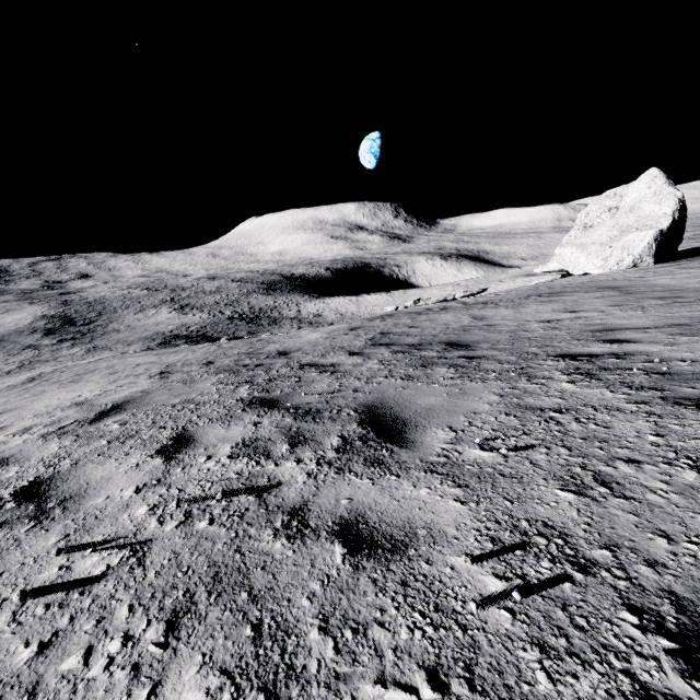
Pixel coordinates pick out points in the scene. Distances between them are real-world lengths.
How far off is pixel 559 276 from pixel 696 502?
27.2 meters

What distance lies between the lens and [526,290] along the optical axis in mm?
16078

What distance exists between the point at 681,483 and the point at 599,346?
372cm

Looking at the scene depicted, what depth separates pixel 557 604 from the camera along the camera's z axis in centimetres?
123

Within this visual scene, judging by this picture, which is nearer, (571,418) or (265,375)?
(571,418)

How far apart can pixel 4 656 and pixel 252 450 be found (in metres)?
1.69

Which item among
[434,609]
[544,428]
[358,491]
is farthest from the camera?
[544,428]

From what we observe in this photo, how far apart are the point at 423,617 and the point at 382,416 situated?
2.01 metres

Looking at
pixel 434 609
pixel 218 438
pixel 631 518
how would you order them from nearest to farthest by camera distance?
pixel 434 609
pixel 631 518
pixel 218 438

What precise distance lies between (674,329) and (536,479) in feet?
16.5

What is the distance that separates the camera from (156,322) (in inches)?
2266

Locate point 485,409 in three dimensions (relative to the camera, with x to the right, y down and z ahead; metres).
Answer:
(1.17, 0.52, 3.04)

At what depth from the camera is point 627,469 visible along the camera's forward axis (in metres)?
1.93

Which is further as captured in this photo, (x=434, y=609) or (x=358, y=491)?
(x=358, y=491)

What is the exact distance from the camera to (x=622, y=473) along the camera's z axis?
1904 millimetres

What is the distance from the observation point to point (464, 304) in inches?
604

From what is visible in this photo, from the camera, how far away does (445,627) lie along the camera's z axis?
1.21m

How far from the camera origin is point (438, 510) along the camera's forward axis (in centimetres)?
182

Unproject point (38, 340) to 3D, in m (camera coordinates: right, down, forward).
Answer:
(-42.98, -1.28, 48.34)

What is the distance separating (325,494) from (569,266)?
24840mm

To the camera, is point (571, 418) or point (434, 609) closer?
point (434, 609)

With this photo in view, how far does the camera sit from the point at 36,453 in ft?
12.1

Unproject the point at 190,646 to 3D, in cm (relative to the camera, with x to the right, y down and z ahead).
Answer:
(-58, 108, 128)
